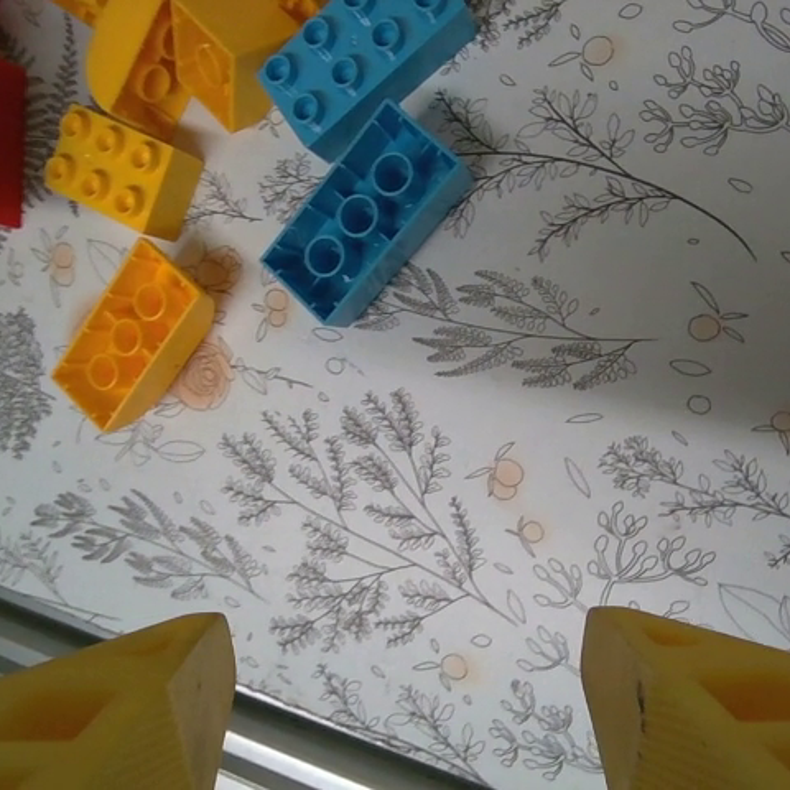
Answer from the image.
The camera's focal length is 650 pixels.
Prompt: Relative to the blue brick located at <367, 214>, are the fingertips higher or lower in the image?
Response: In the image, the fingertips appear lower than the blue brick located at <367, 214>.

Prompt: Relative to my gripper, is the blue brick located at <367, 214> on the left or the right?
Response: The answer is left.

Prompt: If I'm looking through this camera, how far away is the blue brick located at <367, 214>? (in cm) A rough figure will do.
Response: Roughly 20 cm from the viewpoint.

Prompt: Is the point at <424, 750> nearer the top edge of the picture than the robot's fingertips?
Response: No.

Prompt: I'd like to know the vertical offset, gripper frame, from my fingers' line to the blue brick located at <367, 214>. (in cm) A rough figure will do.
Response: Offset is 4 cm up.

